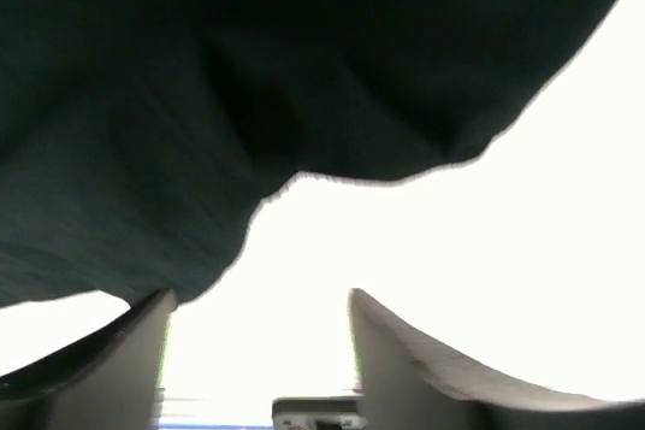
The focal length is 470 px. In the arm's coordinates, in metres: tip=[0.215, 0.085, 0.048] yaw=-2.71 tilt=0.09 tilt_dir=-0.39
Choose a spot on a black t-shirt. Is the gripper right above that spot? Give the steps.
Black t-shirt: at (117, 131)
Going straight down, the gripper lands at: (264, 214)
Error right in the picture ≈ -0.044 m
Error up in the picture ≈ 0.041 m
Picture right, in the arm's axes = (cos(yaw), sin(yaw)) = (cos(-2.71), sin(-2.71)) = (-0.908, -0.418)
Picture up, in the arm's axes = (-sin(yaw), cos(yaw)) = (0.418, -0.908)
Move = error right · picture right + error up · picture up = -0.044 · (-0.908, -0.418) + 0.041 · (0.418, -0.908) = (0.057, -0.019) m
Goal = tip + move = (0.215, 0.085) + (0.057, -0.019) = (0.272, 0.066) m
Distance to move = √(0.057² + (-0.019)²) = 0.060 m
Lined up (within 0.02 m)? 0.060 ≥ 0.02, so no
